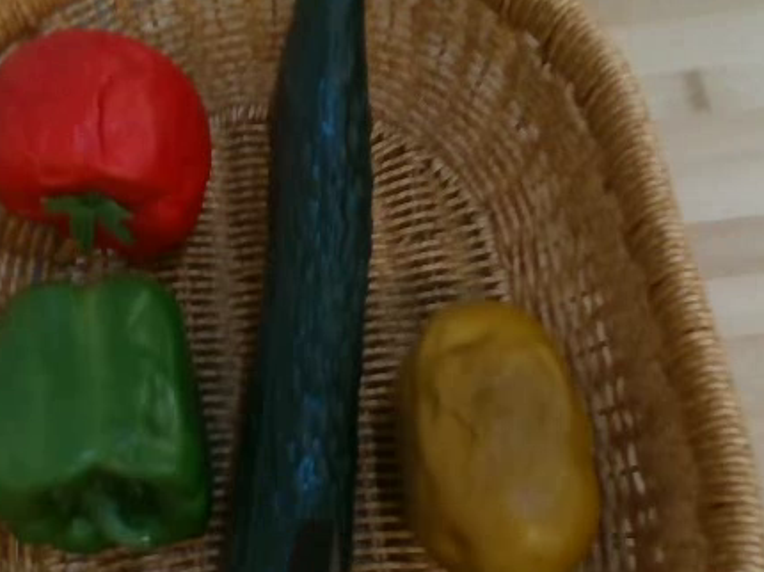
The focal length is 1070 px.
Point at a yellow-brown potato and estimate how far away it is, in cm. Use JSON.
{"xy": [501, 453], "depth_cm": 30.8}
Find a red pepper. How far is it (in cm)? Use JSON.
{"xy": [96, 130], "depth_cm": 35.8}
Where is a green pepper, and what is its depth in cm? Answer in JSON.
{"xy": [86, 418], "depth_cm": 31.4}
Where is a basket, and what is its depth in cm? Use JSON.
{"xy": [692, 382], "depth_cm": 30.8}
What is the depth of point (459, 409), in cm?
31.5
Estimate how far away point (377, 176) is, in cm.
41.8
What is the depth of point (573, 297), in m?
0.38
